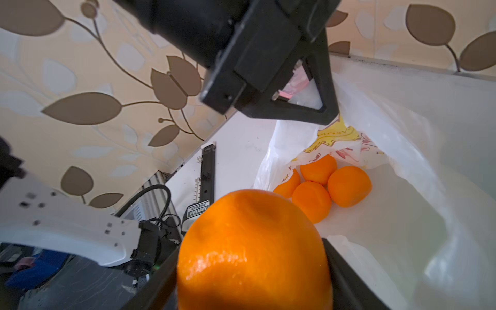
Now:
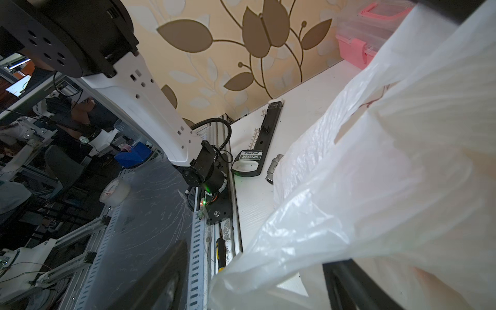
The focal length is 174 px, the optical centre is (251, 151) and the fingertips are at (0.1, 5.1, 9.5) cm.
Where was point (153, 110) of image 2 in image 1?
[62, 227]
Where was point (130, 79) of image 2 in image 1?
[22, 208]
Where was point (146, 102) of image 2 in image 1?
[51, 222]
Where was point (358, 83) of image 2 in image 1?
[264, 168]
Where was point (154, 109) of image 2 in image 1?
[64, 225]
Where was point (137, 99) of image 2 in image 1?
[37, 226]
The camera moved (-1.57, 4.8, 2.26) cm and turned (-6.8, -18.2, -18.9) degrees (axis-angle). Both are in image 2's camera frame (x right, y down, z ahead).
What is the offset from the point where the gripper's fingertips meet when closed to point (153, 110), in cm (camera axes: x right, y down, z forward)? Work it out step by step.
Match in image 1: (62, 227)
Lens distortion: small, but non-square pixels can throw off triangulation
Estimated depth ≈ 27.6 cm
Right of the camera ≈ -15.8 cm
Down from the camera ≈ -6.1 cm
Offset = (right, down, depth) − fingertips = (-15.8, -6.1, 27.6) − (0.1, 5.1, 9.5) = (-15.9, -11.2, 18.1) cm
Between the fingers? no
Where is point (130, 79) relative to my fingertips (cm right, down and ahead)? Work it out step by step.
Match in image 1: (22, 208)
Lens distortion: small, but non-square pixels can throw off triangulation
Estimated depth ≈ 24.2 cm
Right of the camera ≈ -17.0 cm
Down from the camera ≈ -9.4 cm
Offset = (right, down, depth) − fingertips = (-17.0, -9.4, 24.2) − (0.1, 5.1, 9.5) = (-17.1, -14.5, 14.7) cm
Between the fingers? no
